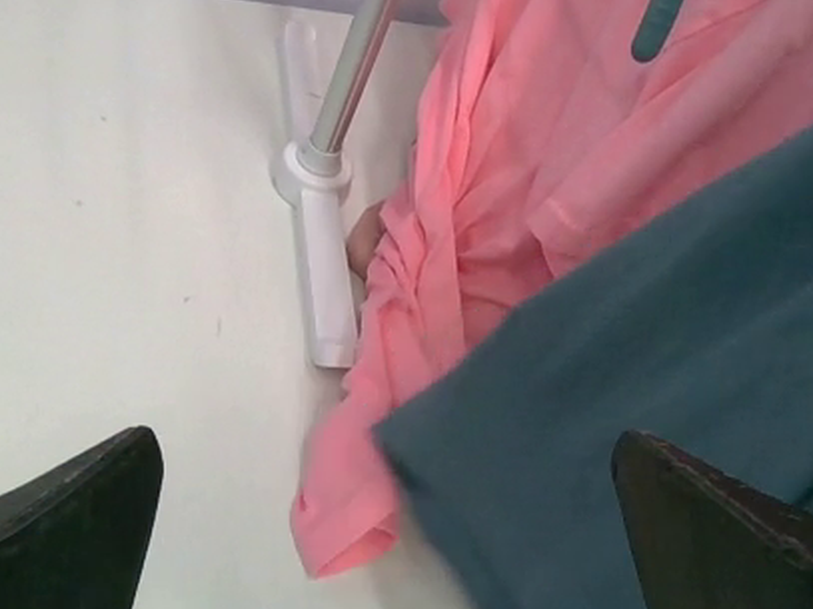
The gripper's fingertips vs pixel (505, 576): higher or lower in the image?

Higher.

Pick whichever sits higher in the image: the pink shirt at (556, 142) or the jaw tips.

The pink shirt at (556, 142).

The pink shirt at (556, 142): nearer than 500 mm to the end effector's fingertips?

Yes.

